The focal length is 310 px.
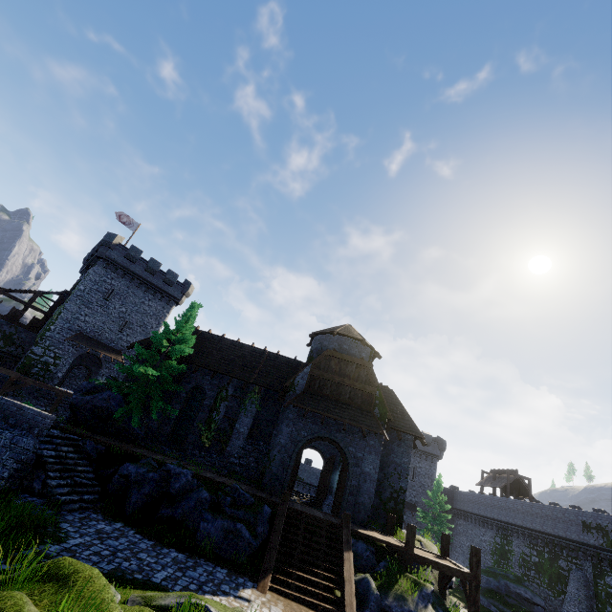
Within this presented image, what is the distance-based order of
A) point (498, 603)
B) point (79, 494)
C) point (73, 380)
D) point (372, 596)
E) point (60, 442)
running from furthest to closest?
point (73, 380), point (498, 603), point (60, 442), point (79, 494), point (372, 596)

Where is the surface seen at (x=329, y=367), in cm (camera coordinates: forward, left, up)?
(2028, -155, -409)

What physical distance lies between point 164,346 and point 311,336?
11.4 m

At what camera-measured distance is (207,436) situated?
20.4 meters

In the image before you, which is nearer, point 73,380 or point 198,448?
point 198,448

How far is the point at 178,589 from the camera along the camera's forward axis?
27.4ft

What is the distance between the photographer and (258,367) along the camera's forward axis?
23.3m

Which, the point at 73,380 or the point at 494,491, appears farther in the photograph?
the point at 494,491

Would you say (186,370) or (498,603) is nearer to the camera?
(186,370)

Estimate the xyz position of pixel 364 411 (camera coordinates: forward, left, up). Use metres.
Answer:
(18.92, -3.64, -6.53)

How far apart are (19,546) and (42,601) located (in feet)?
13.6

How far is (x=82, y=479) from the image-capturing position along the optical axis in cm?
1253

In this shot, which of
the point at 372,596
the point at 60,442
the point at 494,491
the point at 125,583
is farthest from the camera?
the point at 494,491

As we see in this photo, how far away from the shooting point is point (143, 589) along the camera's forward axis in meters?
7.79

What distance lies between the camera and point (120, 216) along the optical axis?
125ft

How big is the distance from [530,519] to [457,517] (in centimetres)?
1672

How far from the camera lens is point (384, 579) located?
40.7 ft

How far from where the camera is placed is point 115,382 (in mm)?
18406

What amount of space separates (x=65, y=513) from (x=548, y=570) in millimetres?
42330

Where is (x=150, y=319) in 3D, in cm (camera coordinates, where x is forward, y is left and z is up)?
(3809, 1934, -173)

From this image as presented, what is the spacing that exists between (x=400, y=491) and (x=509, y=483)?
1199 inches

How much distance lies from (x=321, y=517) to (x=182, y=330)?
555 inches

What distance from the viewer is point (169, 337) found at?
20688 mm
